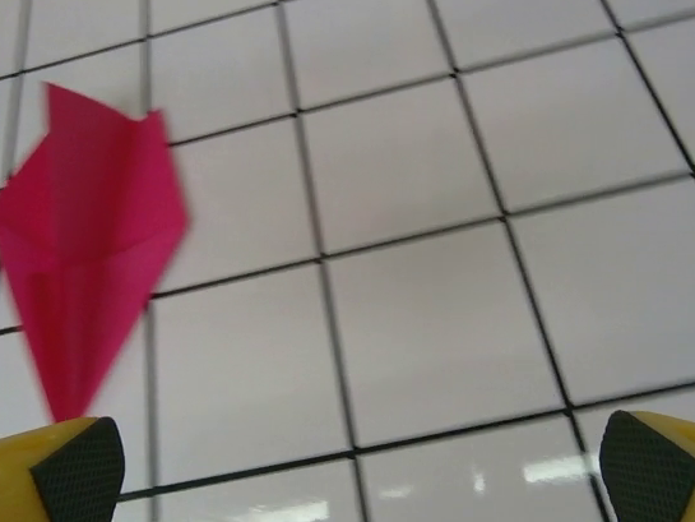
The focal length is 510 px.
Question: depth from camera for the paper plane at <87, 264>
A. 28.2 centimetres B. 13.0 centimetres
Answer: A

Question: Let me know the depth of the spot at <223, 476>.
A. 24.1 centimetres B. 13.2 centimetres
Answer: A

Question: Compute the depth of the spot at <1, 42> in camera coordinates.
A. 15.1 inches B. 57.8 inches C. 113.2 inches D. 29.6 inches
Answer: A

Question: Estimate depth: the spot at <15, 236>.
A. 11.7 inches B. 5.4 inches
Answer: A

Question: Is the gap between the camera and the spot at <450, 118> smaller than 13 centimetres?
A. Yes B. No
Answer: B

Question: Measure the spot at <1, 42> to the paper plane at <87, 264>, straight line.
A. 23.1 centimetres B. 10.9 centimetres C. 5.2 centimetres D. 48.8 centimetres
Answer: A

